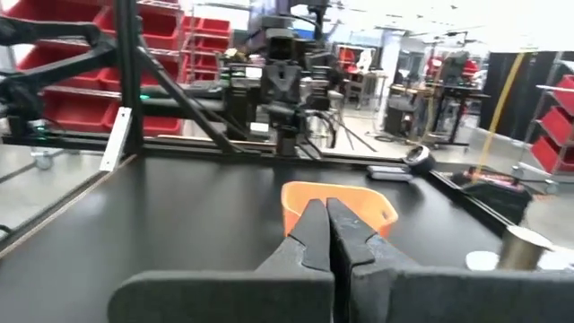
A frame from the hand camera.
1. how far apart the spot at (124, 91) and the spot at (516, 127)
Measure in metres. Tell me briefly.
A string stretched from the spot at (124, 91) to the spot at (516, 127) would measure 4.278m.
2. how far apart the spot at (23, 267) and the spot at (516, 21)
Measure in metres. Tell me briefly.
A string stretched from the spot at (23, 267) to the spot at (516, 21) would measure 4.766m.
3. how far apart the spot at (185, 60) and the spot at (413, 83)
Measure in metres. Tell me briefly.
A string stretched from the spot at (185, 60) to the spot at (413, 83) would measure 3.447m.
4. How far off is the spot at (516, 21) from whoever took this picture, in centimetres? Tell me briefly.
The z-distance from the camera to the spot at (516, 21) is 349.8cm.
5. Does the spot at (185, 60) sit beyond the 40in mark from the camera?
yes
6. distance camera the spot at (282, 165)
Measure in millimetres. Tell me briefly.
The spot at (282, 165) lies at roughly 685mm from the camera.
